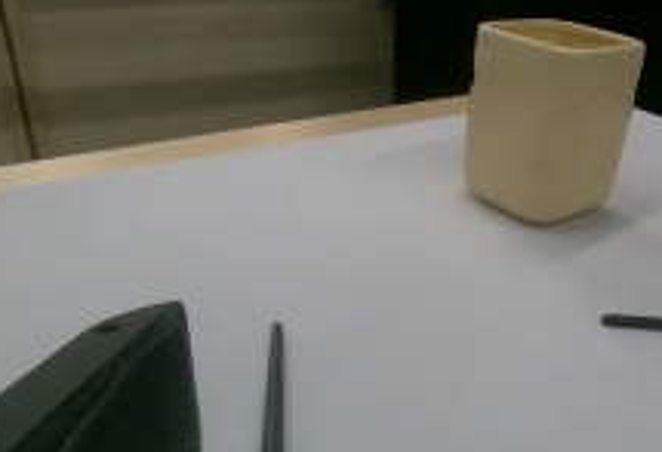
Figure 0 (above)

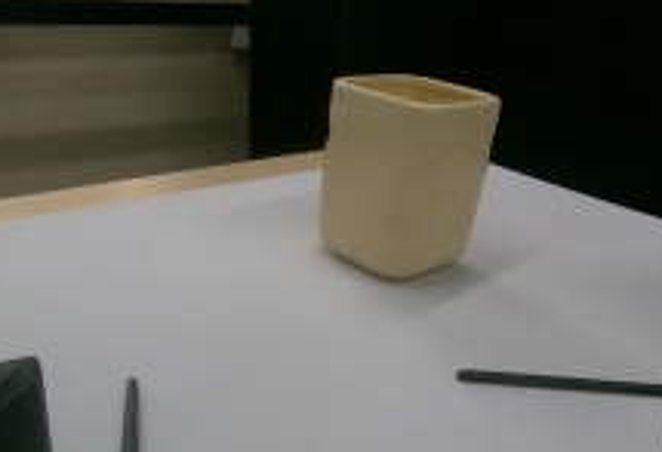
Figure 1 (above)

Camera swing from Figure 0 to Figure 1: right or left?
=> Right
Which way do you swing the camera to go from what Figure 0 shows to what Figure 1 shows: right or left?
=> Right
